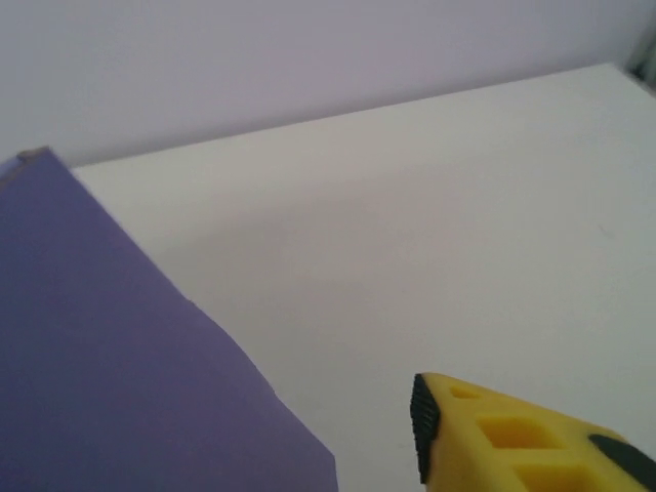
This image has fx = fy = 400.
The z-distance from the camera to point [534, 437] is 7 cm.
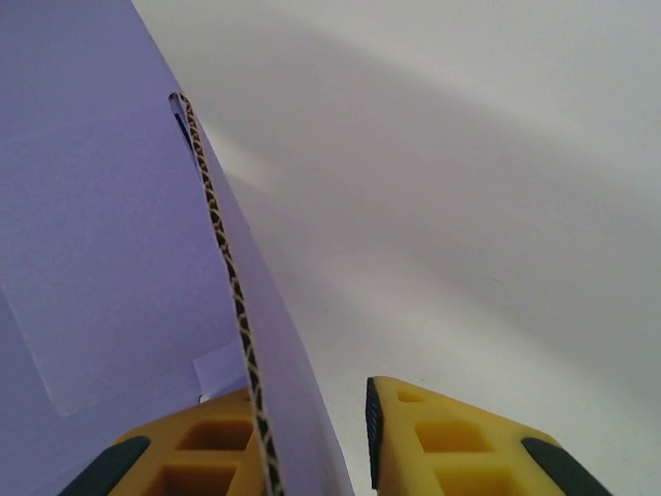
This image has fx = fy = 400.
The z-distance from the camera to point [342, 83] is 33 cm.
